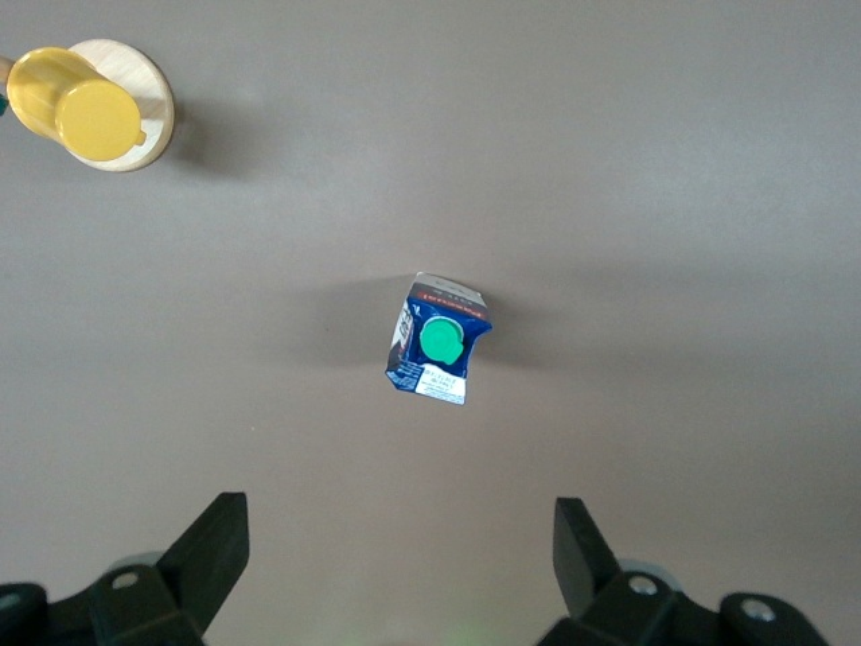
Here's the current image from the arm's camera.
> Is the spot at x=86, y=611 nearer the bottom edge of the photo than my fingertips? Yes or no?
Yes.
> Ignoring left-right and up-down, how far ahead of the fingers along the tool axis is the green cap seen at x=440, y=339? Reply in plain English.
Measured along the approach axis, the fingertips are short of the green cap seen at x=440, y=339 by 24.1cm.
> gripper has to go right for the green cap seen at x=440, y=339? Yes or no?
Yes.
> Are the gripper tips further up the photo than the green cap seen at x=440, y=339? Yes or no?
No.
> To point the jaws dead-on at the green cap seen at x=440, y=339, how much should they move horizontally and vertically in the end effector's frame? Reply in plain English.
The sideways and vertical offset from the gripper's axis to the green cap seen at x=440, y=339 is 1.4cm to the right and 3.3cm up.
